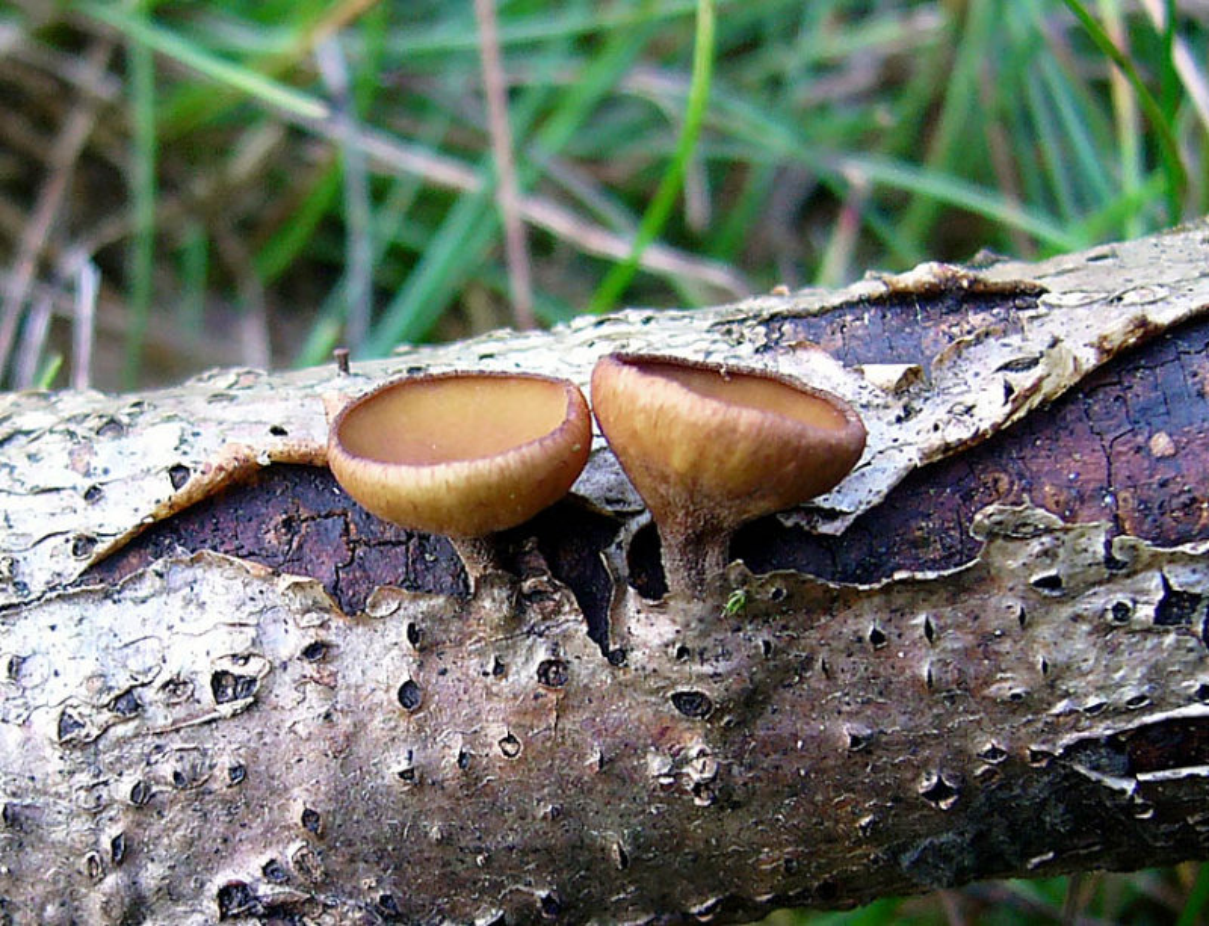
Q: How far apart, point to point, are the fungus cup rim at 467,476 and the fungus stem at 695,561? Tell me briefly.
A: Close to 11mm.
